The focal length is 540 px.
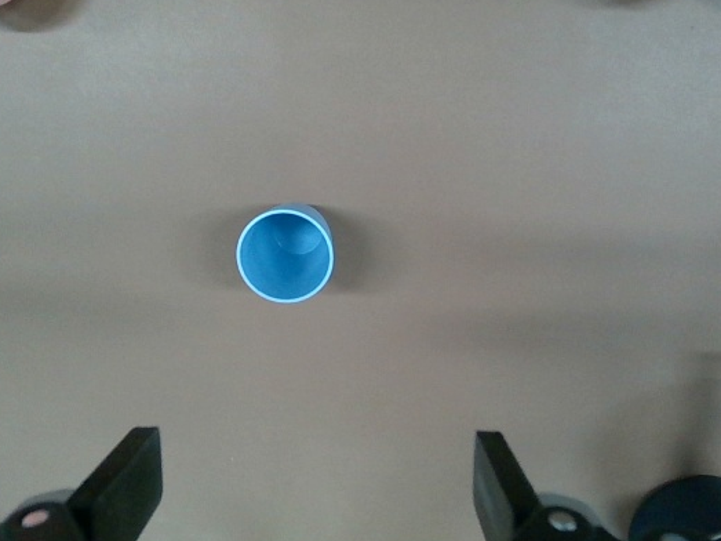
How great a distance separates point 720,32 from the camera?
0.48 m

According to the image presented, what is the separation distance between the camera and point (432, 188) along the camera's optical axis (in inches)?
20.43

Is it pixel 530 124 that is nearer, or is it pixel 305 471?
pixel 530 124

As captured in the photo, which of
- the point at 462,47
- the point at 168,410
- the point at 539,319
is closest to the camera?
the point at 462,47

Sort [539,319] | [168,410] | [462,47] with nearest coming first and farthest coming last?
[462,47]
[539,319]
[168,410]

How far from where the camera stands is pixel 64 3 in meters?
0.48

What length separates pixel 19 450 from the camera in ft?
2.00

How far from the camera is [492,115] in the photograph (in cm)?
49.9

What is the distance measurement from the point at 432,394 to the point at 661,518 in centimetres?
27.6

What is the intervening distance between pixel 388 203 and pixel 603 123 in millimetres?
217

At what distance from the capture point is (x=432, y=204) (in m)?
0.52

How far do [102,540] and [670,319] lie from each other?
0.57 metres

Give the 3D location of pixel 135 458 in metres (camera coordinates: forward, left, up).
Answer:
(0.135, 0.056, -0.047)

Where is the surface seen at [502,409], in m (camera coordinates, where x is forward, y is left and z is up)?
(0.583, -0.153, -0.150)

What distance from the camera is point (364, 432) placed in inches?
23.36

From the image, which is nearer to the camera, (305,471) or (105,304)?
(105,304)

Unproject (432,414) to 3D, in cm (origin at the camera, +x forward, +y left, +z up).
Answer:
(58.6, -7.8, -15.6)

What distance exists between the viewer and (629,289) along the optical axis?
0.54 m

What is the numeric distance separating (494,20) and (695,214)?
0.901 ft

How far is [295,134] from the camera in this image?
50.7 cm

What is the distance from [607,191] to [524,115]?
11.2cm

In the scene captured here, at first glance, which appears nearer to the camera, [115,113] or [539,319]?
[115,113]

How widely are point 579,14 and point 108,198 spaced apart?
1.581 ft
